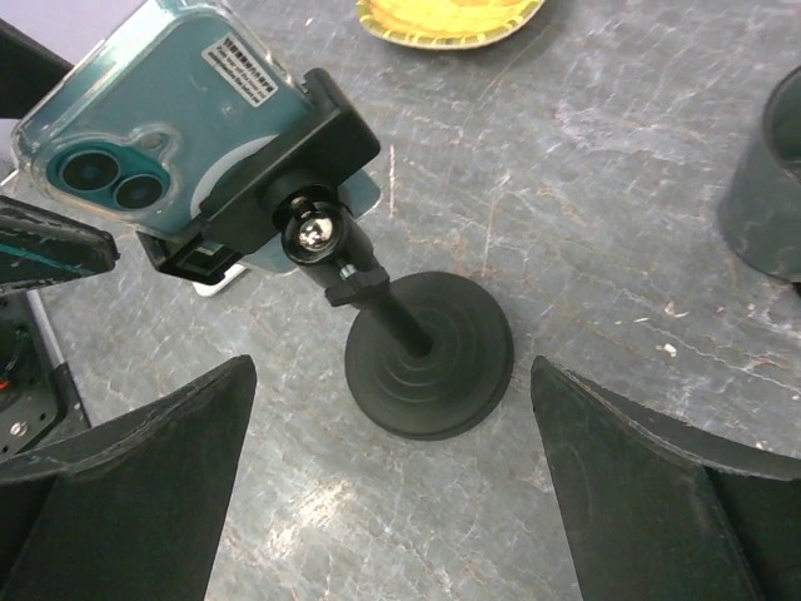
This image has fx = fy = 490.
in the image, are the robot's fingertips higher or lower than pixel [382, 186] Lower
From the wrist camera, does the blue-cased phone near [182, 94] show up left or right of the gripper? Left
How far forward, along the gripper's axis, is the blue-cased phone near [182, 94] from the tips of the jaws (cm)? Approx. 5.1 cm
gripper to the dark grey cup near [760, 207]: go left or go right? Right
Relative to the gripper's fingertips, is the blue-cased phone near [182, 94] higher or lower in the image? Higher
